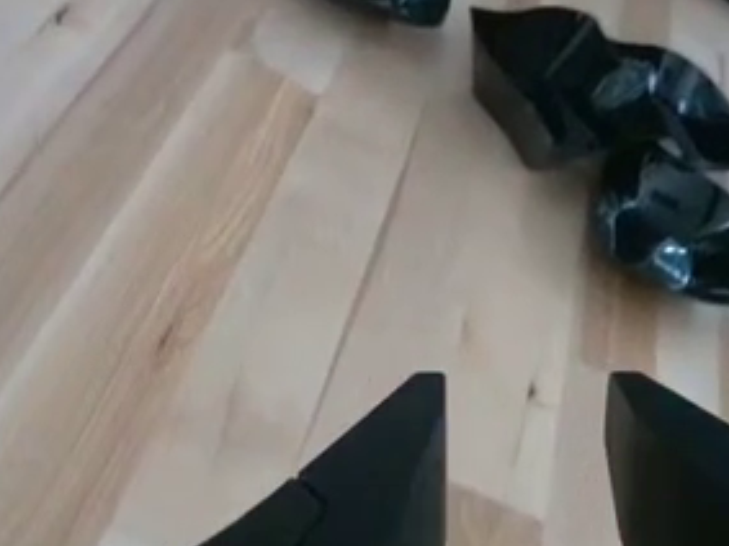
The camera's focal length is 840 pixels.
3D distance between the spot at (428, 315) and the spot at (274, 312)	0.061 meters
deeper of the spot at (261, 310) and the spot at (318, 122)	The spot at (318, 122)
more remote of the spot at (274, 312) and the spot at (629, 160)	The spot at (629, 160)
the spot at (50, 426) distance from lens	0.250 meters
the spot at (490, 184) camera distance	0.377 meters
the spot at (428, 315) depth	0.323 meters
